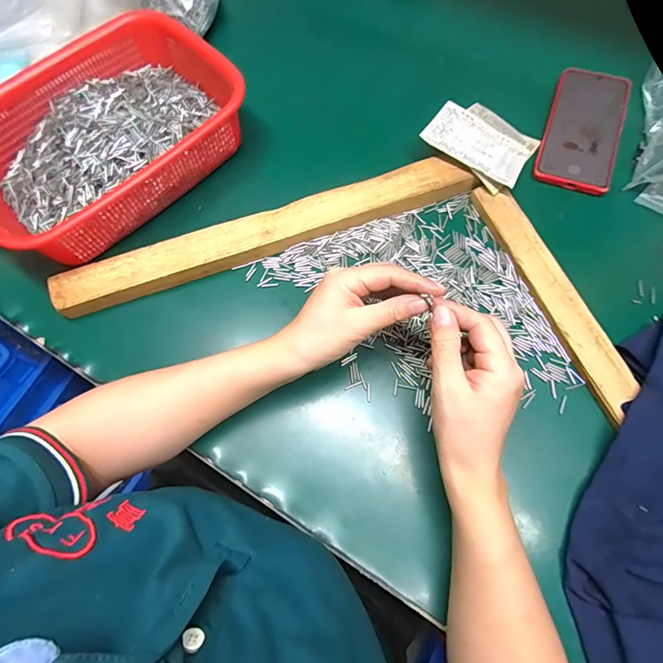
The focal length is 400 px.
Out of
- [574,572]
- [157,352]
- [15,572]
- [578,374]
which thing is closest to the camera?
[15,572]

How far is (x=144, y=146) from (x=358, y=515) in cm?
41.8

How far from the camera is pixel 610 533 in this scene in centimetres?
30.2

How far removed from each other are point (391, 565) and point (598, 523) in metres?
0.16

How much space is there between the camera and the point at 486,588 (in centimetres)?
25.8

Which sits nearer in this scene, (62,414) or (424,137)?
(62,414)

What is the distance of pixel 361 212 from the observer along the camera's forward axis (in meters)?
0.41

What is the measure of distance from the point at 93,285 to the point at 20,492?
208mm

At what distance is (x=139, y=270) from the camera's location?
392 millimetres

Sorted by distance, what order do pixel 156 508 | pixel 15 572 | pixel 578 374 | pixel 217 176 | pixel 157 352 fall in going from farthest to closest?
pixel 217 176 > pixel 157 352 > pixel 578 374 > pixel 156 508 > pixel 15 572

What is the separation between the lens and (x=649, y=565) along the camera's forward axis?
0.29 metres

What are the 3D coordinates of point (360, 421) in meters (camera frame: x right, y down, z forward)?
(0.026, 0.081, 0.358)

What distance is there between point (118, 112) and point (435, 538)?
512mm

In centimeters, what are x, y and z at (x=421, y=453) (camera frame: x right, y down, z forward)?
(7.9, 10.6, 34.6)

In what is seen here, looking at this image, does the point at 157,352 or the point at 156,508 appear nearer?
the point at 156,508

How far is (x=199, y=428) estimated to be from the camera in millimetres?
326

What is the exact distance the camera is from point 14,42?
504 millimetres

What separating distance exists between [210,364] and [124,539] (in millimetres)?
131

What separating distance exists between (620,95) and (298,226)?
0.40 metres

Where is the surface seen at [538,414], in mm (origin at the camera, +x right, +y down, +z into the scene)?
(185, 74, 353)

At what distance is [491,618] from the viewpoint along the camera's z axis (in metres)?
0.25

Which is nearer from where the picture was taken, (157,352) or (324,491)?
(324,491)

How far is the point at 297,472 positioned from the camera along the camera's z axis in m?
0.34
